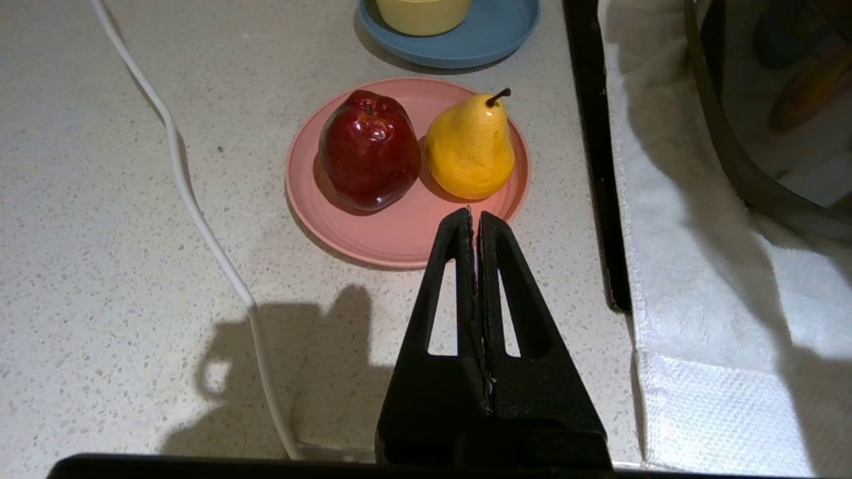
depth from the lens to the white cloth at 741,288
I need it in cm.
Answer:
about 31.8 cm
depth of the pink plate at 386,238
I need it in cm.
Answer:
about 34.4 cm
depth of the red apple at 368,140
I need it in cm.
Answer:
about 29.1 cm
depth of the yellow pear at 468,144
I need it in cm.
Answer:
about 30.6 cm
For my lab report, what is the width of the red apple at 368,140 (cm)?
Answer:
about 7.5 cm
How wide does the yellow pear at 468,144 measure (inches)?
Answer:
about 2.5 in
